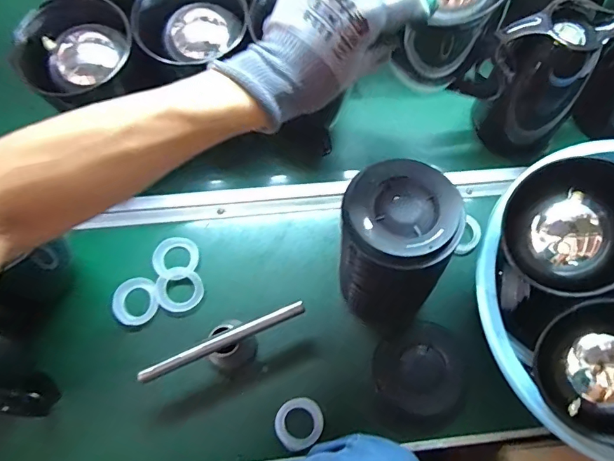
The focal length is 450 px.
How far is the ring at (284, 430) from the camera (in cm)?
55.4
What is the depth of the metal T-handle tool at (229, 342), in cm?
55.0
